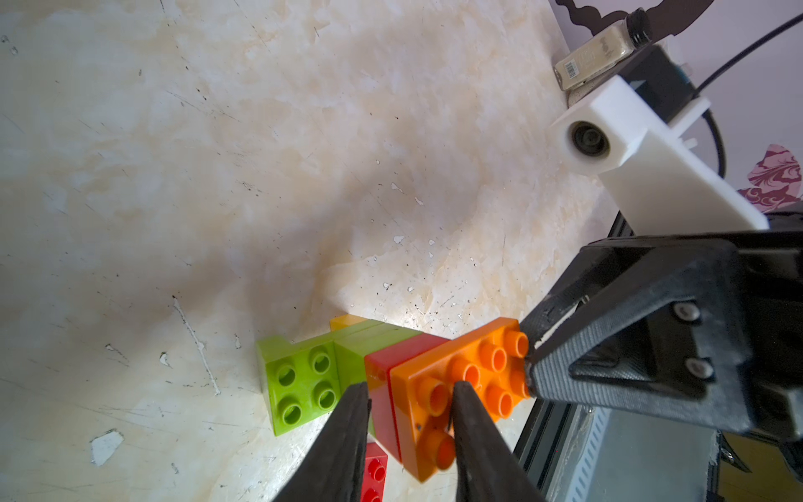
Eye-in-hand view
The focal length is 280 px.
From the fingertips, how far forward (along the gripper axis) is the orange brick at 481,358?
1.4 centimeters

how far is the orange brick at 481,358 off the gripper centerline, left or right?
2.9 centimeters right

